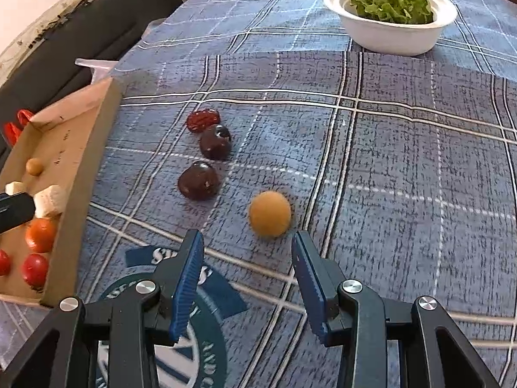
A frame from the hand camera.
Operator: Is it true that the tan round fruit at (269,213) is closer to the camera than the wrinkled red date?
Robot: yes
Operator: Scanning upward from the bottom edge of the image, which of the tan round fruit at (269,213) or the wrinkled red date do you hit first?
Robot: the tan round fruit
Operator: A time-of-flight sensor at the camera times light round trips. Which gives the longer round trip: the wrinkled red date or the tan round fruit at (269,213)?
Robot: the wrinkled red date
